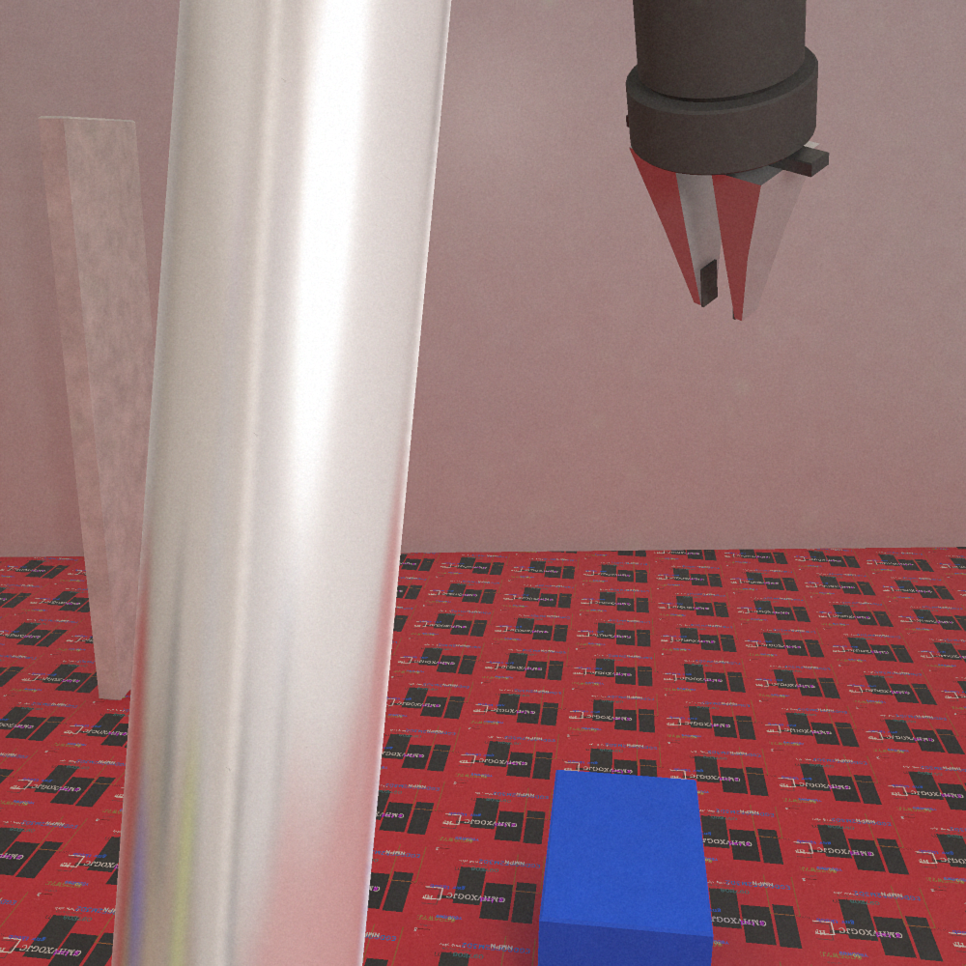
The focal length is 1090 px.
Question: whats closer to the camera pixel (646, 692) or pixel (204, 495)
Answer: Pixel (204, 495).

Question: What is the distance between the camera and pixel (92, 389)?
Answer: 88.0 inches.

Question: Is the separation between pixel (688, 598) and the camera under 60 inches?
Answer: No.

Question: Estimate depth: pixel (260, 357).
Answer: 6.3 inches.

